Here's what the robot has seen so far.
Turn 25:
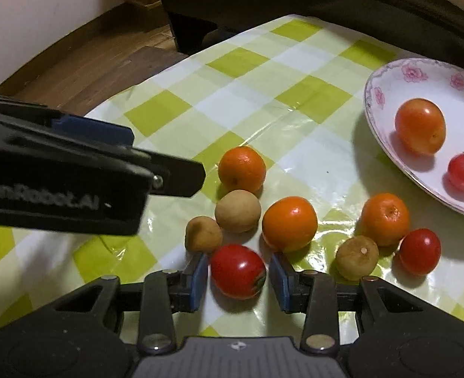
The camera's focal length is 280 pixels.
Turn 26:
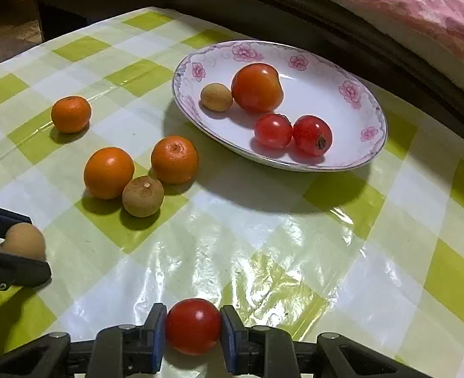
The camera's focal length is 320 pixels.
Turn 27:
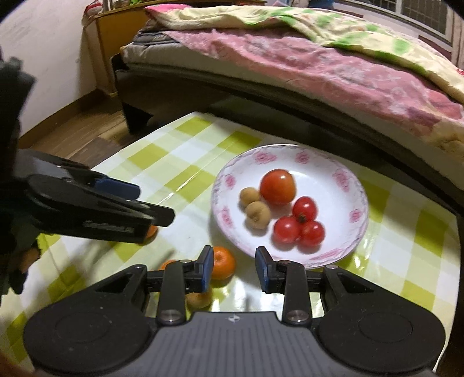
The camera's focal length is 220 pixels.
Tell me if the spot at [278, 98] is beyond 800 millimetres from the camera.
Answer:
nope
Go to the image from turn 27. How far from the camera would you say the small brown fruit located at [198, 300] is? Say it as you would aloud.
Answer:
one hundred seventy-four millimetres
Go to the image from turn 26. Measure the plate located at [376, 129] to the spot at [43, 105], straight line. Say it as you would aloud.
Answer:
two hundred ninety-two millimetres
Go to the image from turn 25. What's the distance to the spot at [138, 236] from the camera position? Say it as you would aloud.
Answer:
one hundred ninety-three millimetres
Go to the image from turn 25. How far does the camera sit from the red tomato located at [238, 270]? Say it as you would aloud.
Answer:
one hundred twenty-five millimetres
